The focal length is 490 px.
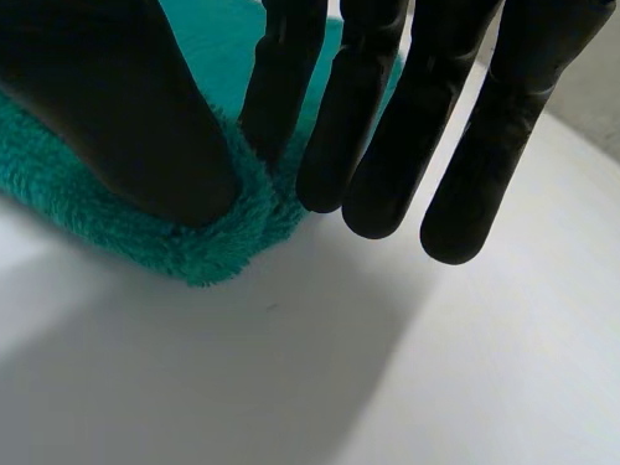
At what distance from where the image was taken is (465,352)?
0.21 metres

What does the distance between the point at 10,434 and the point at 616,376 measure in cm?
26.8

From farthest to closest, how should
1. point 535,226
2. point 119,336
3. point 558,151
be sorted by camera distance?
point 558,151 > point 535,226 > point 119,336

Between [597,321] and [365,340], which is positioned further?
[597,321]

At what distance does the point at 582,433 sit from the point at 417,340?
84mm

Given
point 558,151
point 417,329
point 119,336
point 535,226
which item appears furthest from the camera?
point 558,151

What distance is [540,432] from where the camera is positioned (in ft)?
0.65

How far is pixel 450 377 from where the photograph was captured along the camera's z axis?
0.20m

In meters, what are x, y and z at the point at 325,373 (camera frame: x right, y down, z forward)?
(0.006, 0.051, 0.175)

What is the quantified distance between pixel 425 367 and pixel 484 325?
50 mm

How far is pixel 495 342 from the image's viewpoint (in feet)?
0.74

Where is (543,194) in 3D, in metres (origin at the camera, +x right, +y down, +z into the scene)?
(0.183, -0.030, 0.385)

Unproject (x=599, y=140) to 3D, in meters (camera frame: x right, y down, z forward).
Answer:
(0.338, -0.107, 0.575)

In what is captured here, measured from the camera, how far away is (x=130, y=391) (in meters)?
0.14

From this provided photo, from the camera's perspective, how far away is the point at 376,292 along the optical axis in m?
0.21

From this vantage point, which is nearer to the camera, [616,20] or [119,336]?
[119,336]

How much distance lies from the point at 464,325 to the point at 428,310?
0.02 metres

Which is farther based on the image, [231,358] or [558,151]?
[558,151]

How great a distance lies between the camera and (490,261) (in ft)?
0.89

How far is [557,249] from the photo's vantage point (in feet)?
1.03

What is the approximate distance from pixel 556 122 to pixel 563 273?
0.35m

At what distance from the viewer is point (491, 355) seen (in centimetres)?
21.9
